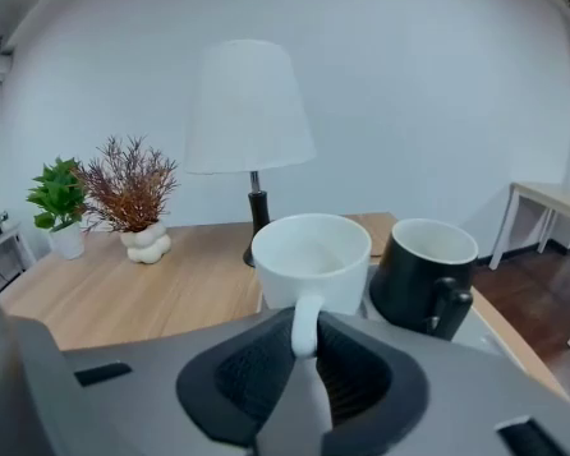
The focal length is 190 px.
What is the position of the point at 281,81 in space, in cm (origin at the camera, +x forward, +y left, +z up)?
(20.6, 0.8, 18.5)

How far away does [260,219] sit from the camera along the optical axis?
35.8cm

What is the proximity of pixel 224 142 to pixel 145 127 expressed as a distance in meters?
1.177

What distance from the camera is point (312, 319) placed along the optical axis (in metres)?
0.098

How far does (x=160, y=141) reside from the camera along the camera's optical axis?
0.980m

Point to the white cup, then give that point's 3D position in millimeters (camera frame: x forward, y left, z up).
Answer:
(309, 259), at (146, -19, -25)

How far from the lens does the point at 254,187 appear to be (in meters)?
0.336

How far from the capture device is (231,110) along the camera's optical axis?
203mm

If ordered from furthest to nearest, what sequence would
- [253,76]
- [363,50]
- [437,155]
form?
[437,155]
[363,50]
[253,76]

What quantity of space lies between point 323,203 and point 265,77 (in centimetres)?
85.1

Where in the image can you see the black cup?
(432, 276)

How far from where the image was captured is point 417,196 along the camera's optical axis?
92.6cm

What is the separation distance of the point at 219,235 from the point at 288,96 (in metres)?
0.388

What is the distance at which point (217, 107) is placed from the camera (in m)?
0.205

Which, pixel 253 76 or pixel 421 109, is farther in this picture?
pixel 421 109

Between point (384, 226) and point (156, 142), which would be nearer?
point (384, 226)

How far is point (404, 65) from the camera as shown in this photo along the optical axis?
64.6 centimetres

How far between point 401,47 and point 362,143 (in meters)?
0.544

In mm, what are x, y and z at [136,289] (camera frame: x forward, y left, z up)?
(337, 301, -126)
